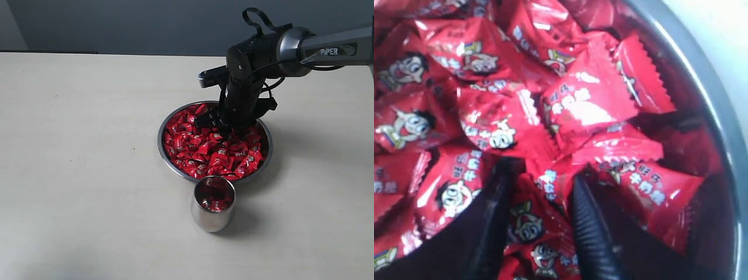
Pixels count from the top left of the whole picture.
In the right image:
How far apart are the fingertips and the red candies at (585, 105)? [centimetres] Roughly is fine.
around 4 cm
